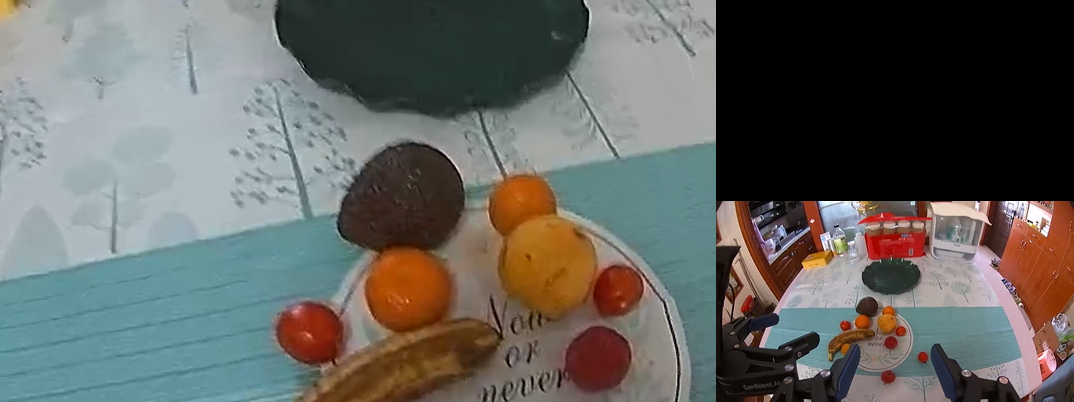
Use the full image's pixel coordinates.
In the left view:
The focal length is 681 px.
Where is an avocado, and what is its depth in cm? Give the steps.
Location: (401, 196)
Edges: (379, 252), (431, 147)
Span in the image = √((431 - 379)² + (252 - 147)²) = 117 px
Actual span ≈ 6.4 cm
Distance from the camera = focal length · actual span / span in the image = 681 · 6.4 / 117 = 37.3 cm
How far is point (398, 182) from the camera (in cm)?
36.2
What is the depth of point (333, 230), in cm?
40.8
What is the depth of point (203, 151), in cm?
44.1
